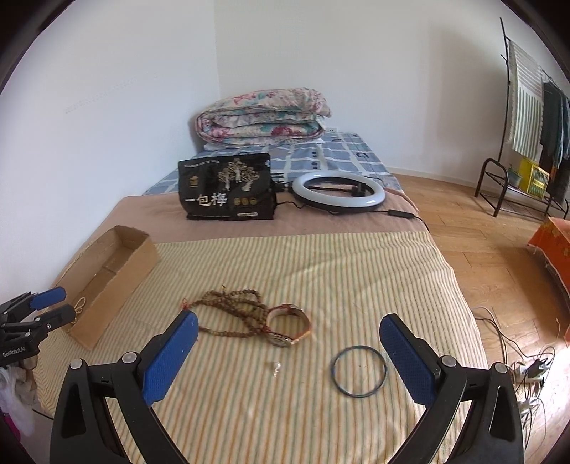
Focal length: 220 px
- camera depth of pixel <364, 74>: 111.9 cm
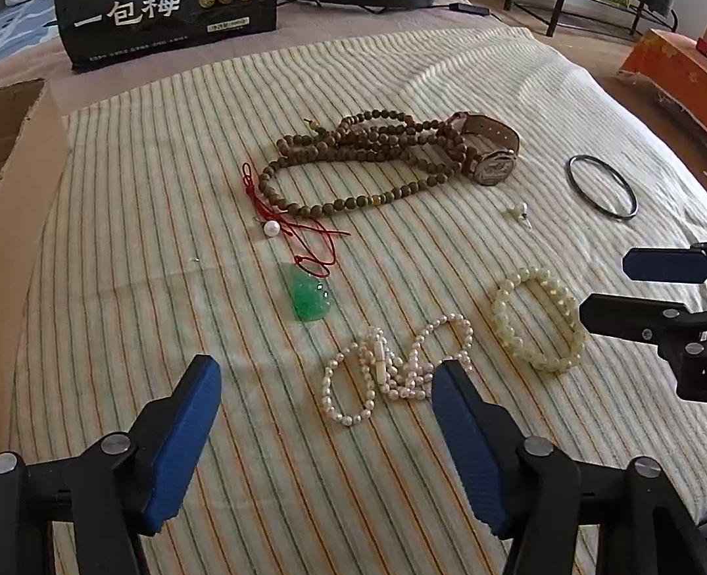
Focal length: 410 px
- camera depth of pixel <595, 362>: 19.0 cm
